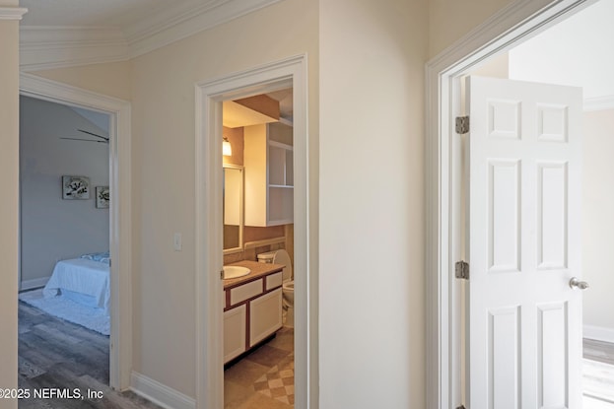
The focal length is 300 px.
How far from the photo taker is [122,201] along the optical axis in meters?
2.18

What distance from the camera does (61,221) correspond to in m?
5.33

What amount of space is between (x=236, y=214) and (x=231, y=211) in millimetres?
63

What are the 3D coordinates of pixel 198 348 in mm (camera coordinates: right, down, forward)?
(-677, 898, 1899)

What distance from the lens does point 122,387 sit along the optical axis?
221cm

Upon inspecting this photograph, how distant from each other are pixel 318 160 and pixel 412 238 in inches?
25.8

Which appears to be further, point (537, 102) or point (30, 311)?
point (30, 311)

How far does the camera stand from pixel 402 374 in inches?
62.7

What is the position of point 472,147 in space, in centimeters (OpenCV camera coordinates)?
(86, -30, 155)

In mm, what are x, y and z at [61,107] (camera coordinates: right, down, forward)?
(-4252, -1675, 5262)

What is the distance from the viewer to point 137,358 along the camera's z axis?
7.30ft

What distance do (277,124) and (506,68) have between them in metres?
2.45

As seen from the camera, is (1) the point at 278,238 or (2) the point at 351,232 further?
(1) the point at 278,238

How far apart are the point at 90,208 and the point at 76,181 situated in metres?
0.54

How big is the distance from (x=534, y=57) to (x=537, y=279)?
1.69 m

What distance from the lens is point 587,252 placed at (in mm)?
3149

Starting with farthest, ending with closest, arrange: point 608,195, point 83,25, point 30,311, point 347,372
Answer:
1. point 30,311
2. point 608,195
3. point 83,25
4. point 347,372

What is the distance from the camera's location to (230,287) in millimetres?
2392

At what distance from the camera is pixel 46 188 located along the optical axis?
16.9ft

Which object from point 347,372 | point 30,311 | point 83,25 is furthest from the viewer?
point 30,311

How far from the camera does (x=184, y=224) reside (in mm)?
1975

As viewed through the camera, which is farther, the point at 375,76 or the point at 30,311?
the point at 30,311

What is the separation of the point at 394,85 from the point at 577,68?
1992 mm
